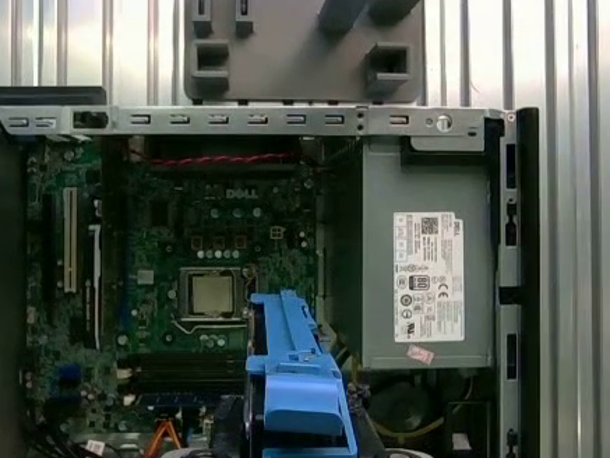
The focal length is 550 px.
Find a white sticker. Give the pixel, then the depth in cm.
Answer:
(426, 268), 33.9 cm

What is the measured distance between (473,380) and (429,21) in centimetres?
31.2

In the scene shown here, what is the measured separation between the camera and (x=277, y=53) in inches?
18.59

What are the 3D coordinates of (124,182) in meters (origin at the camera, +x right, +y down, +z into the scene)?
(-0.151, -0.039, 0.450)

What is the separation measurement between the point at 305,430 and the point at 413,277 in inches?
8.72

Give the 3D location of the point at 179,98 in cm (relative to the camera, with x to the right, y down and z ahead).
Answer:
(-11.0, -11.4, 47.0)

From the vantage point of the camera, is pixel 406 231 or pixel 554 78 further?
pixel 554 78

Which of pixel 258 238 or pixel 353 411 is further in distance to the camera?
pixel 258 238

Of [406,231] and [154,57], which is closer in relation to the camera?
[406,231]

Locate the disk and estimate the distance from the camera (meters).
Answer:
(293, 387), 0.135 meters

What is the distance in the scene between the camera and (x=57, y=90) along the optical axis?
0.331 metres

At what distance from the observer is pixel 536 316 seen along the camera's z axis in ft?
1.093

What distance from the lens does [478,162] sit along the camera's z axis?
1.112ft

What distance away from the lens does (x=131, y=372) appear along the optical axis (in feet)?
1.474

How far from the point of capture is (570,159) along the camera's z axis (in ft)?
1.690

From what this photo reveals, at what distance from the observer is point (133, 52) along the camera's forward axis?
464 mm

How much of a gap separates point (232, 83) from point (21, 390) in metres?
0.309

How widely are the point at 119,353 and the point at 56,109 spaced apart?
0.233 m

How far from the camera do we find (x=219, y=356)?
463mm
